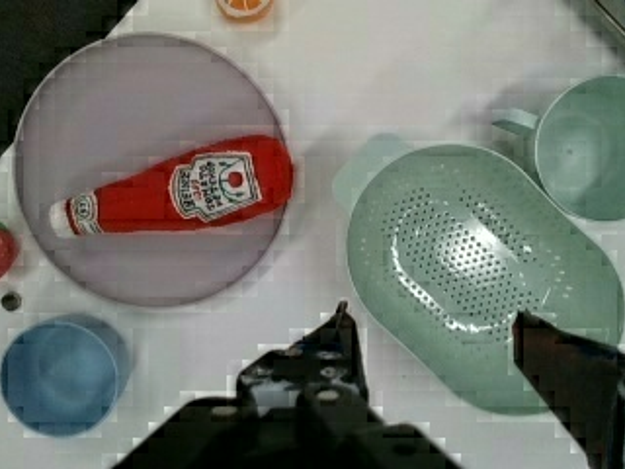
Could you estimate how far the ketchup bottle at [176, 192] is from the camera?
51.3 centimetres.
How far from the camera would you say the strainer at [485, 272] is?
52.0 centimetres.
Checking: how far is point [245, 206] from my camera right now?
51.7 centimetres.
What's the distance from my viewpoint to point [340, 352]?
13.3 centimetres.
